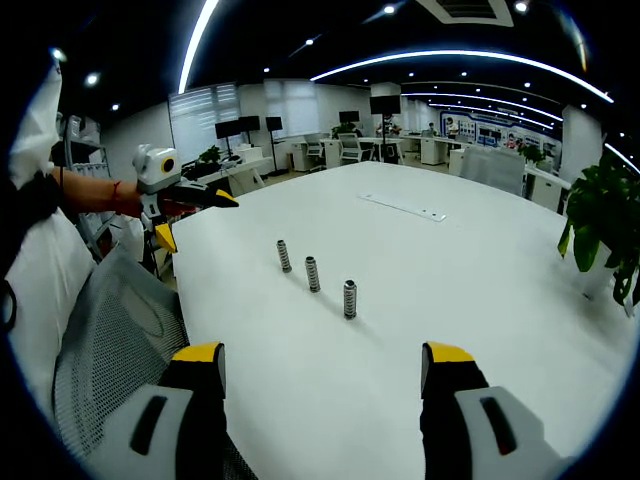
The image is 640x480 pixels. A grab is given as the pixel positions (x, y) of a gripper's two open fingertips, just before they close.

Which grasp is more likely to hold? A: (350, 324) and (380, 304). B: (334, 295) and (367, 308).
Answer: B

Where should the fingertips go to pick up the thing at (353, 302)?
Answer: [[339, 295], [362, 305]]

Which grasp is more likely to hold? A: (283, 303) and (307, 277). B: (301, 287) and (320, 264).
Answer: B

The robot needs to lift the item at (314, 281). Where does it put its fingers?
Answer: [[300, 278], [325, 273]]

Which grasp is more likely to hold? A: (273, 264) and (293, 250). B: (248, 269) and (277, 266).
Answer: A

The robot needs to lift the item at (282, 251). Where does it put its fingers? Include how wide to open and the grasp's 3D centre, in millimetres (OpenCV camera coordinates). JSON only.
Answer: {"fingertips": [[271, 254], [297, 260]], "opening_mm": 55, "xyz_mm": [-70, 17, 359]}

